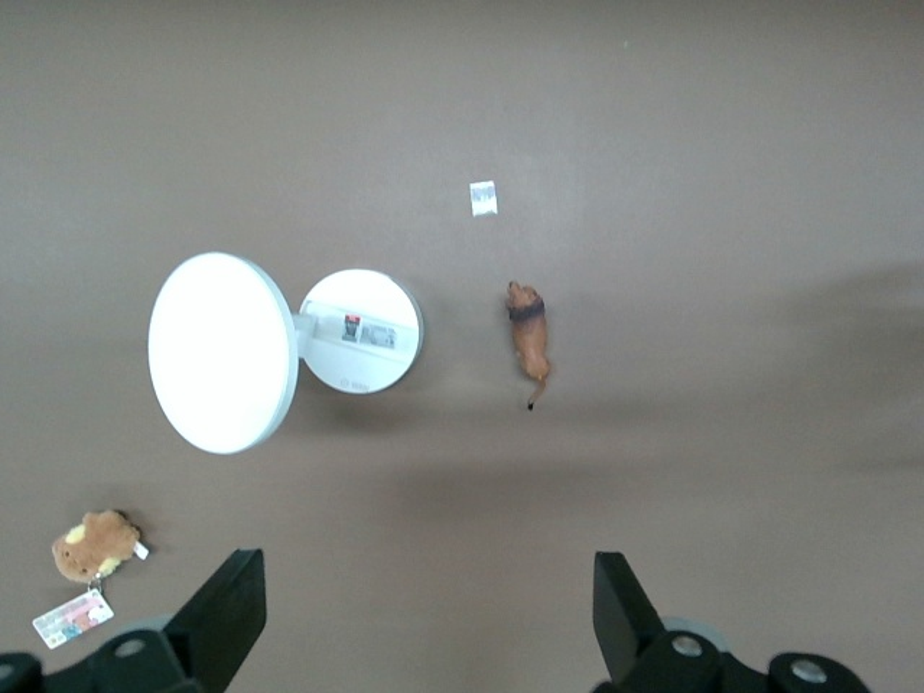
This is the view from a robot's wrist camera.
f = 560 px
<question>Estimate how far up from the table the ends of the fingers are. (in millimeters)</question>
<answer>Roughly 398 millimetres.</answer>
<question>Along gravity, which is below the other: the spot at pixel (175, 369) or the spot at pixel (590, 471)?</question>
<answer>The spot at pixel (590, 471).</answer>
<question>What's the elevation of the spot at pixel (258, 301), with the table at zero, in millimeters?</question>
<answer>Roughly 244 millimetres.</answer>
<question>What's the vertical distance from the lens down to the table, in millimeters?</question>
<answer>Roughly 553 millimetres.</answer>
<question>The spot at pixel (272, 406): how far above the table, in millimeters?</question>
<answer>Roughly 252 millimetres.</answer>
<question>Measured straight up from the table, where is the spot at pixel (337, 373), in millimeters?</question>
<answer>Roughly 35 millimetres.</answer>
